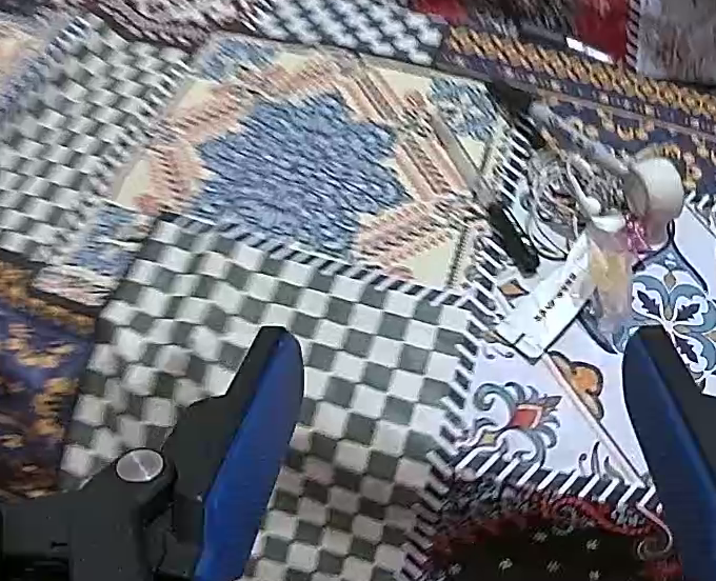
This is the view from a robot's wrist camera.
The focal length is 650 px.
closer to camera (point <316, 448> vs point <611, 15>) ... point <316, 448>
closer to camera (point <655, 216> vs point <150, 11>) ... point <655, 216>
closer to camera (point <420, 358> vs point <703, 188>) ... point <420, 358>
point <25, 83> depth from viewpoint ... 40.9 centimeters
real distance point <420, 358> to point <655, 216> ... 16.0 centimeters
estimated 3D distance, point <611, 15> to point <316, 448> ... 42.7 centimeters
Euclidean point <703, 188>–point <25, 83> ... 48.0 centimeters
